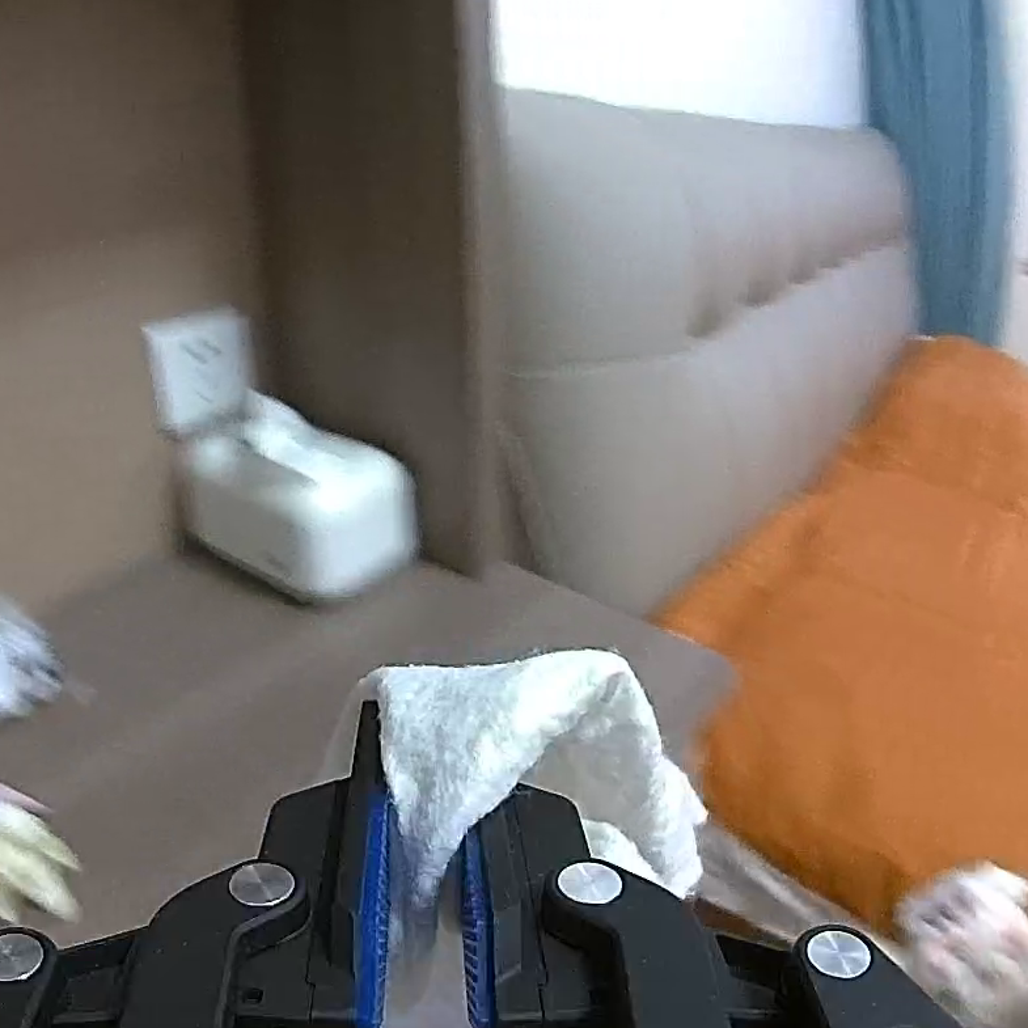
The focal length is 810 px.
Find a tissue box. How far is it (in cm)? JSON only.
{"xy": [318, 516], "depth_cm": 54.9}
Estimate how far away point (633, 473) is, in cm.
80.5
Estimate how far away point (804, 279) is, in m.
1.125
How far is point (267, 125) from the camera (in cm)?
56.1
